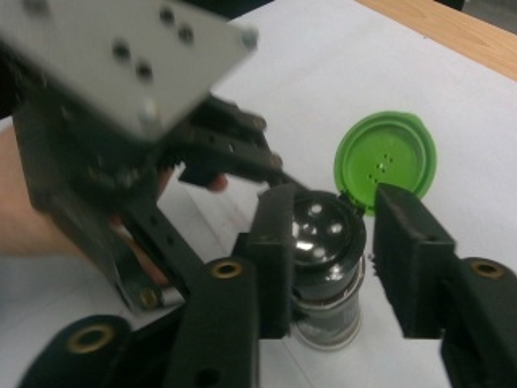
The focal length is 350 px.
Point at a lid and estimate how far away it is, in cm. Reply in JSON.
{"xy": [385, 151], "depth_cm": 13.5}
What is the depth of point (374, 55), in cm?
36.3
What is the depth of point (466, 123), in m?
0.293
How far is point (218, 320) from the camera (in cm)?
5.6
